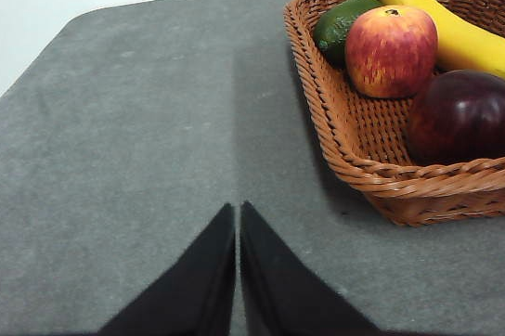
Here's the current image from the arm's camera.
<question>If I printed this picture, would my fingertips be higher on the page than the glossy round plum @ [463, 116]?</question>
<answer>no</answer>
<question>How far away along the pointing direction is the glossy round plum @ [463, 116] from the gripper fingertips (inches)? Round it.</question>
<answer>5</answer>
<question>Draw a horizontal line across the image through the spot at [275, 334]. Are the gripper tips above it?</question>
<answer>yes</answer>
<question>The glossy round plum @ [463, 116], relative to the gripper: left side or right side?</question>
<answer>right</answer>
